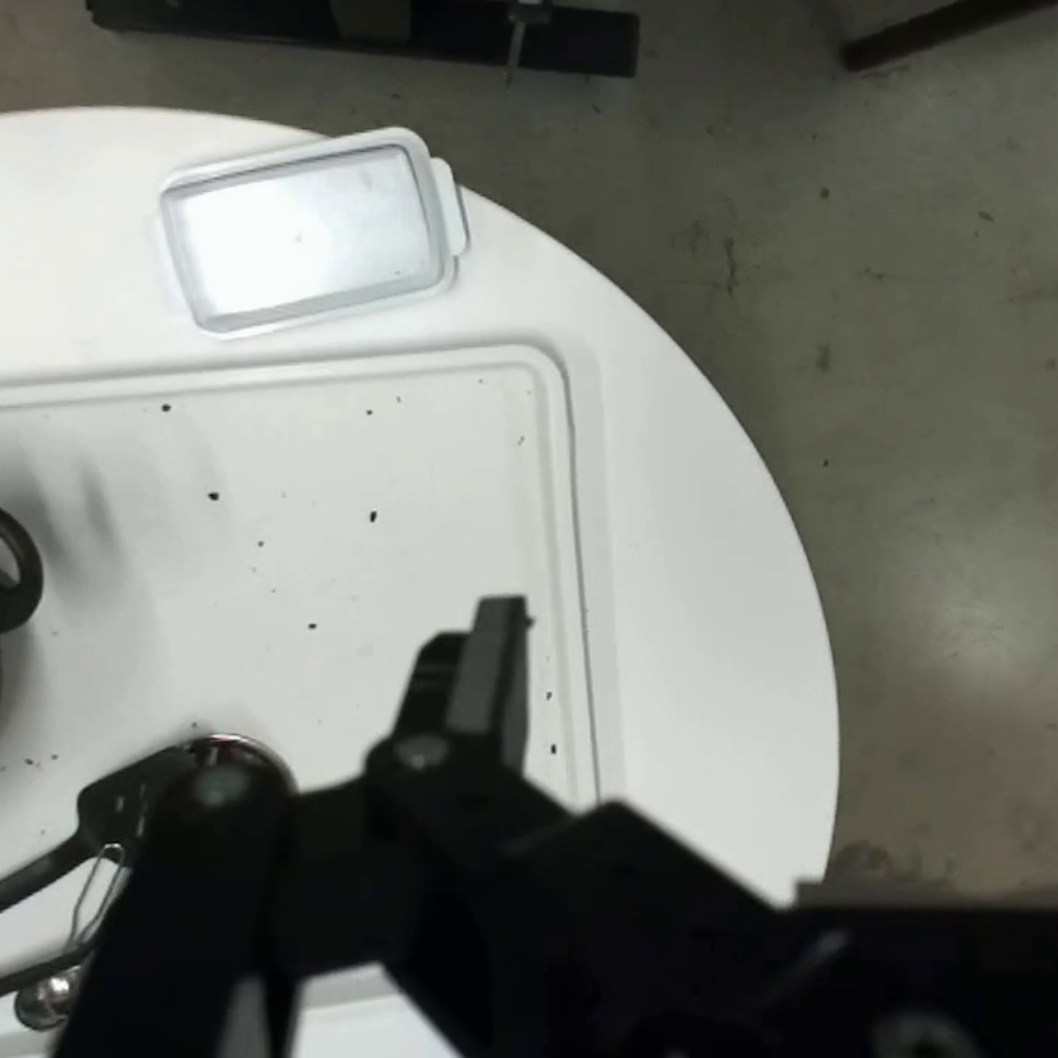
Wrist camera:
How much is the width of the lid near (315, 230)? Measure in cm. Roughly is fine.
About 9 centimeters.

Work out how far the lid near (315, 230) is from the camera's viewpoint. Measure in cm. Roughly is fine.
About 64 centimeters.

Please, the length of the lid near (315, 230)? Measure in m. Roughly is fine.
About 0.17 meters.

